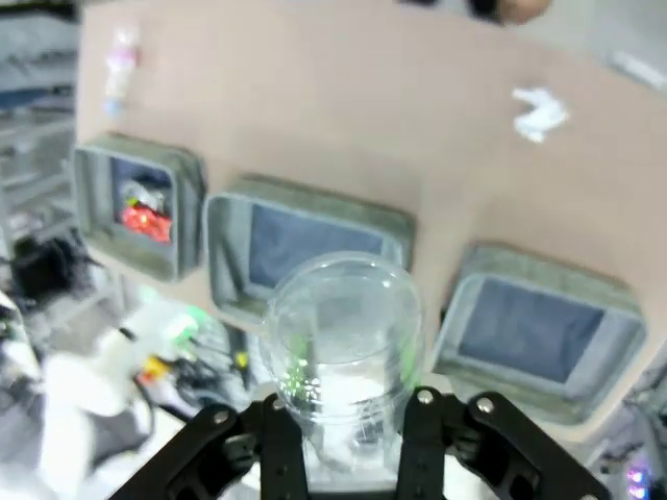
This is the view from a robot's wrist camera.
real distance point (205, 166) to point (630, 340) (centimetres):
70.9
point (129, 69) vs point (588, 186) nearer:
point (588, 186)
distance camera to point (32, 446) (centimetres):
240.8
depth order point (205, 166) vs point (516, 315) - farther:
point (205, 166)
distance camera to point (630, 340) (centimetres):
41.5
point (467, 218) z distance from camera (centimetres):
48.9
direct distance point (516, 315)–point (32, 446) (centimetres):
392.9
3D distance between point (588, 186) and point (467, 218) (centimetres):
17.3
